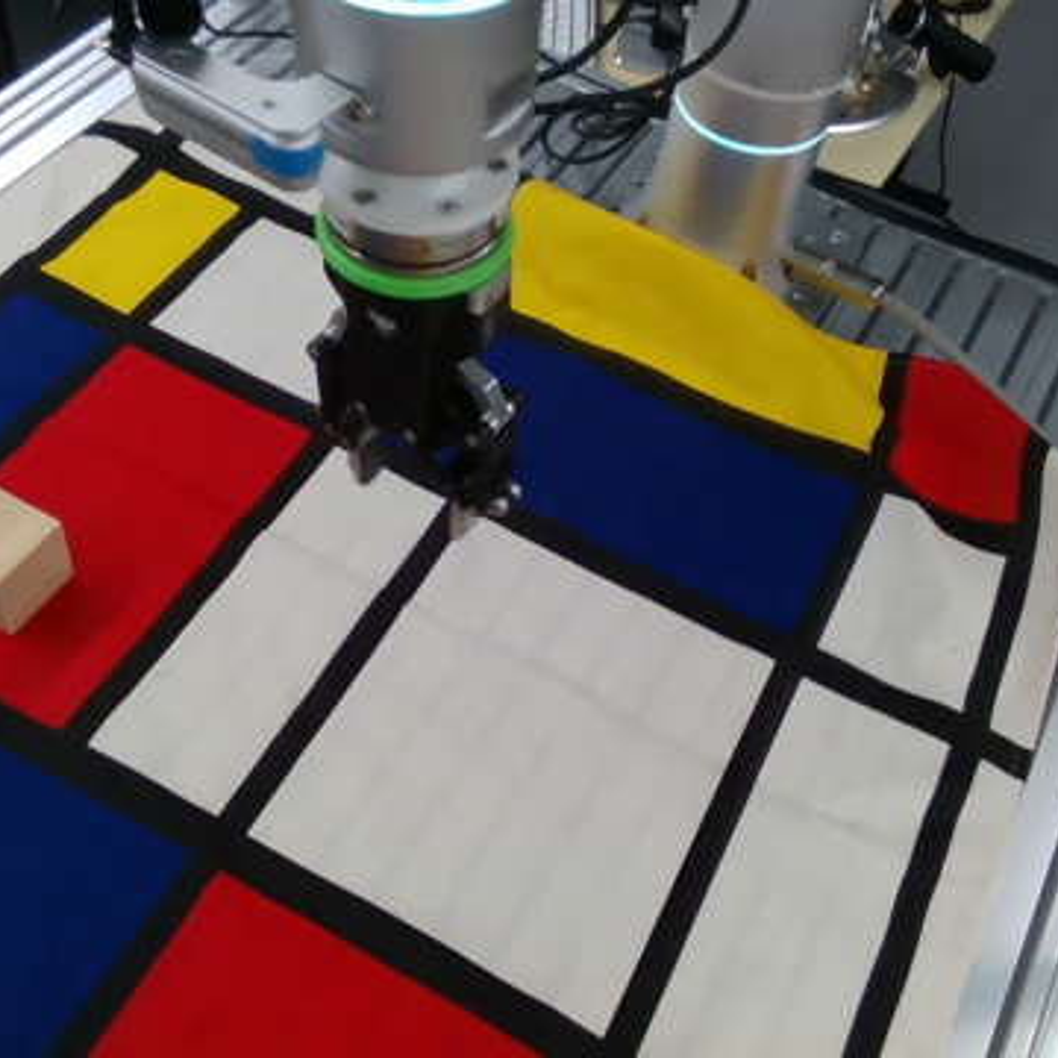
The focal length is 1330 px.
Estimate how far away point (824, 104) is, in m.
0.998
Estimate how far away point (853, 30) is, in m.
0.953
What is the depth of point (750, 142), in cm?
101.1
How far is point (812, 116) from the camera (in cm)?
100.0
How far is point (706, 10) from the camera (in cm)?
97.7
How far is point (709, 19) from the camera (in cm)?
97.3
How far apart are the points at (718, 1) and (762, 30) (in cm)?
4.4
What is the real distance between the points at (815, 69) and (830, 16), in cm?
4.2
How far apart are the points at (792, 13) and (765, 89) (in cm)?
6.1
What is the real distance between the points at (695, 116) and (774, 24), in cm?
10.4
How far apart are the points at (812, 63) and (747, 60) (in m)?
0.046
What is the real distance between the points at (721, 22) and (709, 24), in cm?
1.4
